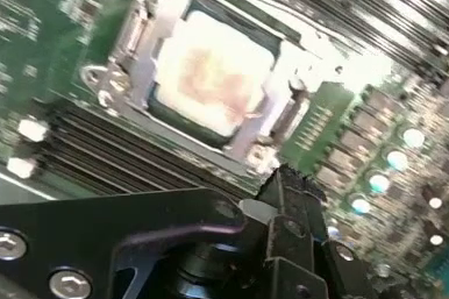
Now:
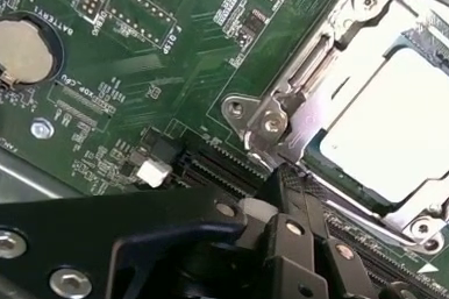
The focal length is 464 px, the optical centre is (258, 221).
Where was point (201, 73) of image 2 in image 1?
[61, 52]
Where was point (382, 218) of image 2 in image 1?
[223, 152]
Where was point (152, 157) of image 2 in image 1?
[29, 117]
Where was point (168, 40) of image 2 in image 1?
[31, 29]
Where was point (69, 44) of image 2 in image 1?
out of view
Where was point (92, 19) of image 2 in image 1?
out of view
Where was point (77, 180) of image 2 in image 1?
out of view
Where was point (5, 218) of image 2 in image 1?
on the gripper
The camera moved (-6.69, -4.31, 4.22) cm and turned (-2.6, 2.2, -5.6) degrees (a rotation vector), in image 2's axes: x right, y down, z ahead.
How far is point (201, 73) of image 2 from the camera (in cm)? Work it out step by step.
Match in image 1: (61, 52)
Lens distortion: small
With the camera's turn undone = (61, 52) rotated by (2.6, -2.2, 5.6) degrees = (55, 5)
Parallax in x = 55 - 201 = -146 px
Pixels from centre = 55 - 258 = -203 px
Depth = (focal length × move right - pixels from centre × move ahead) / parallax = (464 × (-6.69) - (-203) × 4.22) / (-146) = (-3104.16 - (-856.66)) / (-146) = -2247.5 / (-146) = 15.4 cm
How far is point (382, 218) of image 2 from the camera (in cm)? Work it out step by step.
Match in image 1: (223, 152)
Lens distortion: small
With the camera's turn undone = (223, 152) rotated by (2.6, -2.2, 5.6) degrees = (213, 126)
Parallax in x = 213 - 382 = -169 px
Pixels from centre = 213 - 258 = -45 px
Depth = (focal length × move right - pixels from centre × move ahead) / parallax = (464 × (-6.69) - (-45) × 4.22) / (-169) = (-3104.16 - (-189.9)) / (-169) = -2914.26 / (-169) = 17.2 cm
